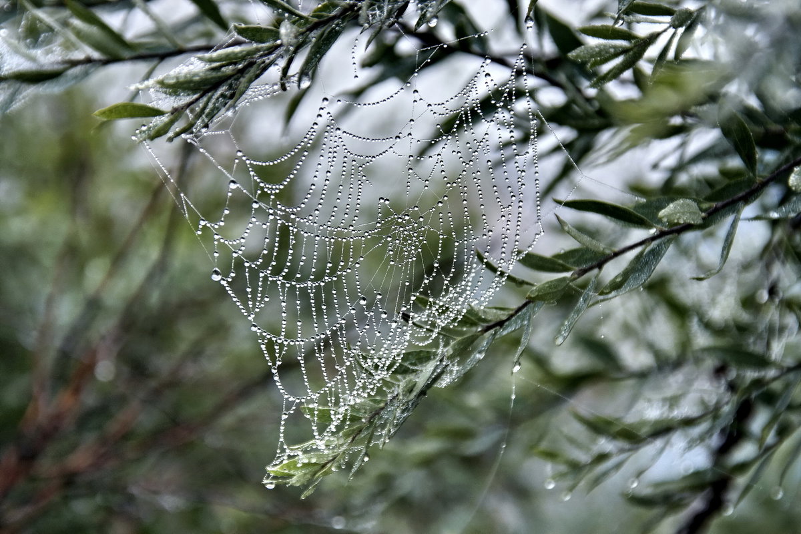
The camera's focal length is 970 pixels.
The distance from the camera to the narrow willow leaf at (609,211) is 280mm.
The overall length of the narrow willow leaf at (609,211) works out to 30mm.
